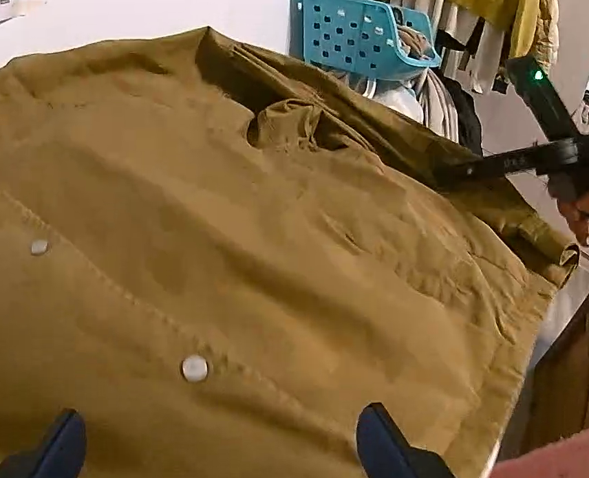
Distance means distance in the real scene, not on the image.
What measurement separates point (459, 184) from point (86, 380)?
0.361 m

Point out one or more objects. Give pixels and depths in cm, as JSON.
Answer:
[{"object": "olive jacket", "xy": [115, 309], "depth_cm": 20.0}]

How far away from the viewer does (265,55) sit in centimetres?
45.6

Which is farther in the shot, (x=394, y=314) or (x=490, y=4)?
(x=490, y=4)

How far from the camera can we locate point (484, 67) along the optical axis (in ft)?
3.110

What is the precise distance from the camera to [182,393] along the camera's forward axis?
0.172 m

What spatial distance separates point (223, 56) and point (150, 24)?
0.188 meters

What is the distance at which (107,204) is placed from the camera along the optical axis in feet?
0.832

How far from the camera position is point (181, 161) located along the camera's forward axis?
306mm

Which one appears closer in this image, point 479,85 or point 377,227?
point 377,227

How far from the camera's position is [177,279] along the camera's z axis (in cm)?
22.4

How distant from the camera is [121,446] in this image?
14.5cm

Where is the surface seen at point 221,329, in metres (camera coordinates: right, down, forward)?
(-0.036, 0.045, 0.206)

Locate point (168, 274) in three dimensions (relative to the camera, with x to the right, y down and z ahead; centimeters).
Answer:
(-6.8, 1.9, 22.5)

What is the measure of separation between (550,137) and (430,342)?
0.836 ft

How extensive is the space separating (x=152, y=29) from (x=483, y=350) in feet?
1.859

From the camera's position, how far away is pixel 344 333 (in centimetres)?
22.2
